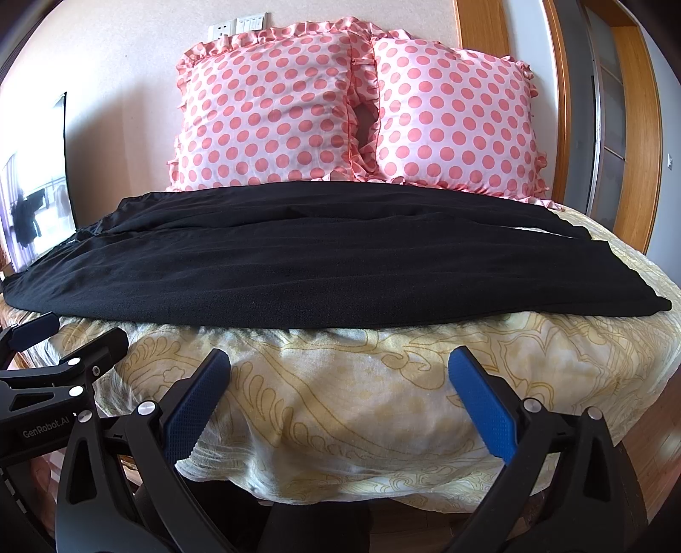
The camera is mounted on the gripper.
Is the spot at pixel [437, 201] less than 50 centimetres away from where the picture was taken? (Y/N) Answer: Y
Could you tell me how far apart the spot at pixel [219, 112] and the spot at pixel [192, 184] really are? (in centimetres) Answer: 17.7
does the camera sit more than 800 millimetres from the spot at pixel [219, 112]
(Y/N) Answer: N
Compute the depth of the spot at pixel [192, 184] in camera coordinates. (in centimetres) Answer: 50.7
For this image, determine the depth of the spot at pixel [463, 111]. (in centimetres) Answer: 39.7
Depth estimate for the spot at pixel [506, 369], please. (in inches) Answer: 3.9
